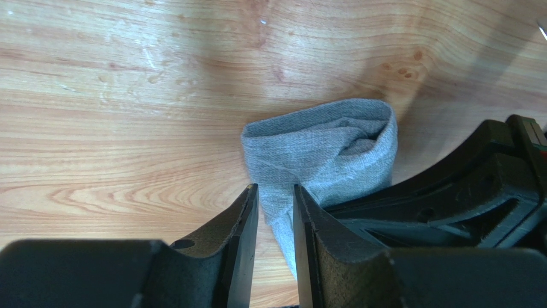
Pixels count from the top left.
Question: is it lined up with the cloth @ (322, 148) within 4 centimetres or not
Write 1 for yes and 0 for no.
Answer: 1

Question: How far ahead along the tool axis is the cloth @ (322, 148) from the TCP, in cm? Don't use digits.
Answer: Two centimetres.

